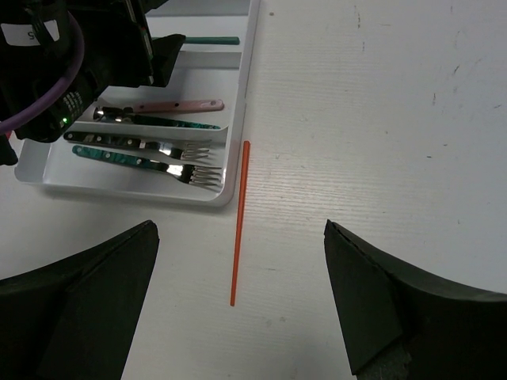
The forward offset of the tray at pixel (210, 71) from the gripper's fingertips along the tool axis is 29.2 cm.
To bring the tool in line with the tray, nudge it left.
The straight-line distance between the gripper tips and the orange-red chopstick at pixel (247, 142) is 23.3 cm.
